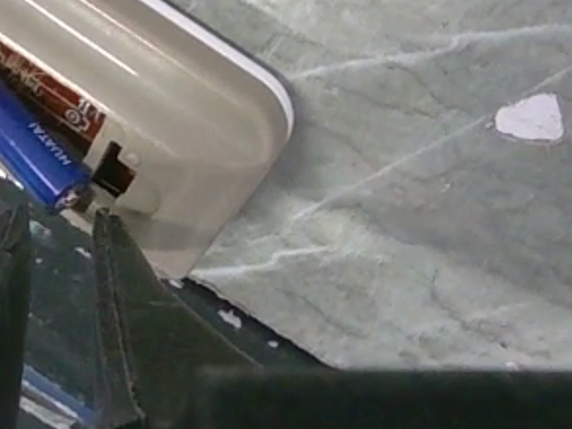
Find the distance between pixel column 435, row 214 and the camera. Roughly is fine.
162 mm

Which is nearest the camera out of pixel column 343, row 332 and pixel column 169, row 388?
pixel column 169, row 388

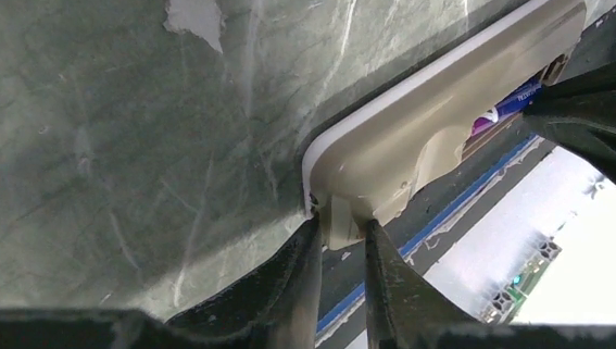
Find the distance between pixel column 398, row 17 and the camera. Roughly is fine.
130 mm

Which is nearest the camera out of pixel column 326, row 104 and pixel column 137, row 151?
pixel column 137, row 151

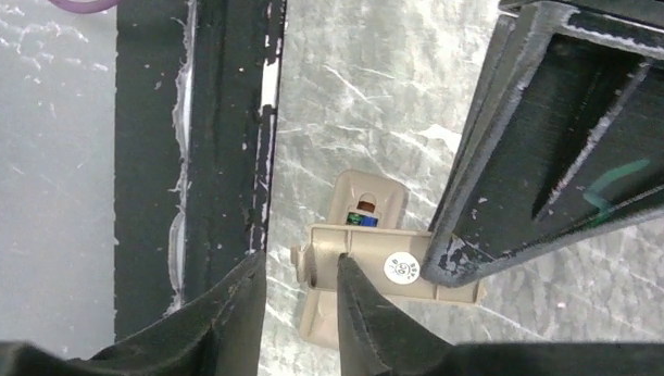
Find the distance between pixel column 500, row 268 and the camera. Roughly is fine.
138 mm

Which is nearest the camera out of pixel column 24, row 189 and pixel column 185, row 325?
pixel column 185, row 325

